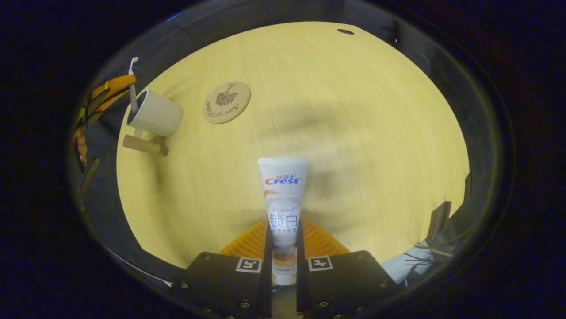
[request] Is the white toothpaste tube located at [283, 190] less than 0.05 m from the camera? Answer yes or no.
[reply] no
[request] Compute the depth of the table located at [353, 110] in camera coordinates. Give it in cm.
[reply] 17.9 cm
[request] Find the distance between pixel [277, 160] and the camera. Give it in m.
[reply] 0.105 m
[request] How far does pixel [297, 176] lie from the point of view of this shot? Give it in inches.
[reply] 4.2 in
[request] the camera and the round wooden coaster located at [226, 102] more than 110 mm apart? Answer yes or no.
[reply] yes
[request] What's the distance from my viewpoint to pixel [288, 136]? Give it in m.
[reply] 0.197 m
